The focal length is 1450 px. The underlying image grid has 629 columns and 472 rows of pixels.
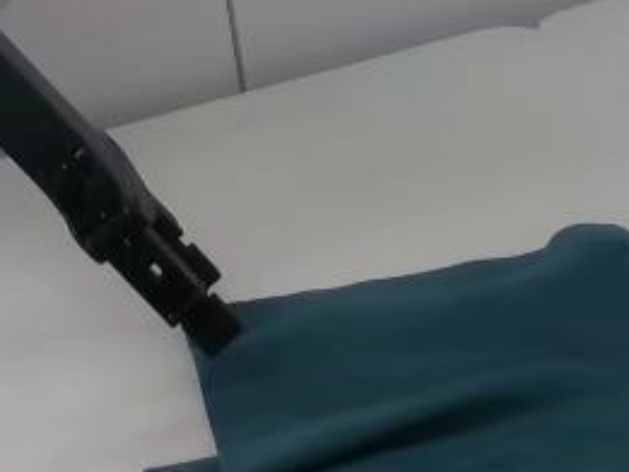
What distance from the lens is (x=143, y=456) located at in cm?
53.5

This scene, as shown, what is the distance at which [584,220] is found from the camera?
2.126ft

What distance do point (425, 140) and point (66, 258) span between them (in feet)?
0.634

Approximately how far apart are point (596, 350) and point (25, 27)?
399 mm

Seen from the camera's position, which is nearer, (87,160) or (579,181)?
(87,160)

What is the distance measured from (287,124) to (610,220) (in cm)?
21.2

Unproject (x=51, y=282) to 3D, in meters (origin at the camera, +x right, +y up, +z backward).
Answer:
(-0.121, -0.022, -0.668)

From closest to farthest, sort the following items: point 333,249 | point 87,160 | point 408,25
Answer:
point 87,160 < point 333,249 < point 408,25

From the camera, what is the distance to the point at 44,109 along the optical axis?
19.70 inches

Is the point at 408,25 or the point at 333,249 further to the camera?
the point at 408,25

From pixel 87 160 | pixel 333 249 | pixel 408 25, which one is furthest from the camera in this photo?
pixel 408 25

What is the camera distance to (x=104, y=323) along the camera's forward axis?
0.626 m

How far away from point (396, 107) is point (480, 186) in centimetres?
11.7

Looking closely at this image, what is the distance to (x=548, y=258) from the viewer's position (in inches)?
23.49

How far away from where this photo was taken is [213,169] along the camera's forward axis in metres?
0.754

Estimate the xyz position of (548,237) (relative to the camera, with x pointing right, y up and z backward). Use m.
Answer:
(0.099, 0.000, -0.639)

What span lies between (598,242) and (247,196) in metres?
0.191

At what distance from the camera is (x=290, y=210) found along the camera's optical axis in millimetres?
697

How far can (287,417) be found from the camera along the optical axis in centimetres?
53.3

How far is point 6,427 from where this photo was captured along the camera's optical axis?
22.17 inches

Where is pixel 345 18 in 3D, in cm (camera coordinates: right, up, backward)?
(1.9, 13.0, -87.0)

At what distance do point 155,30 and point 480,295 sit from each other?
32.4 cm
